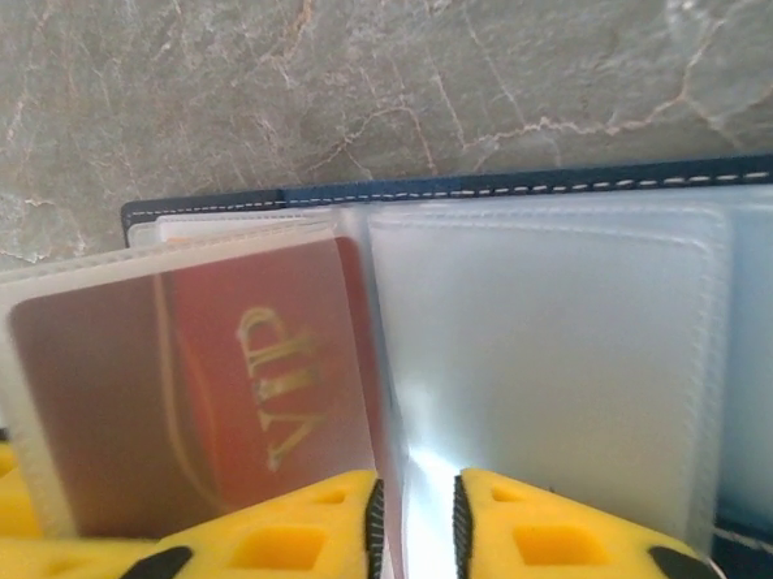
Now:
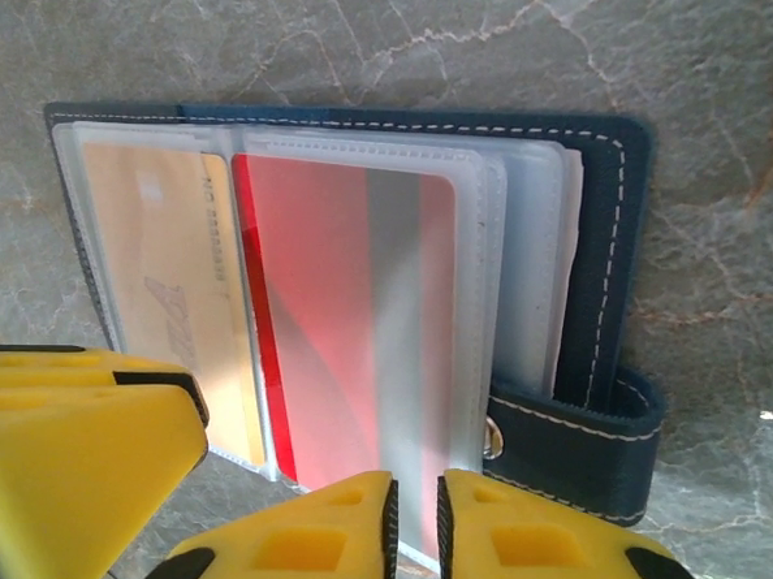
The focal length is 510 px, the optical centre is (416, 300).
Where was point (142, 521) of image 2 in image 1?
moved
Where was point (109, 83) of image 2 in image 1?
[179, 143]
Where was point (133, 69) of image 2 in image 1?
[206, 131]
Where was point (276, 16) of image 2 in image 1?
[369, 90]
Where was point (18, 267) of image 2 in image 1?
hidden
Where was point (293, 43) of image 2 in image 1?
[385, 119]
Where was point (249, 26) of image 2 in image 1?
[337, 98]
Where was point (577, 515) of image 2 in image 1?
on the gripper
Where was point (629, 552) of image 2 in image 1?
on the gripper
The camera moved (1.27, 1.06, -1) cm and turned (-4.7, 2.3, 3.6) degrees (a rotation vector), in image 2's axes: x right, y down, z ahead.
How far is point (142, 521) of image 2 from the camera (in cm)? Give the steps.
Same point in image 1: it moved, so can't triangulate
Depth by eye ≈ 9.0 cm
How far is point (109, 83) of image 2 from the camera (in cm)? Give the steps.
Same point in image 1: (179, 143)
Lens distortion: small
Without the rotation = (179, 143) rotated by (4.7, -2.3, -3.6) degrees = (135, 109)
Shift in x = 135 - 109 = 26 px
Pixels from centre = 135 - 416 = -281 px
Depth = (focal length * move right - pixels from centre * move ahead) / shift = (510 * 1.27 - (-281) * (-1)) / 26 = (647.7 - 281) / 26 = 366.7 / 26 = 14.1 cm
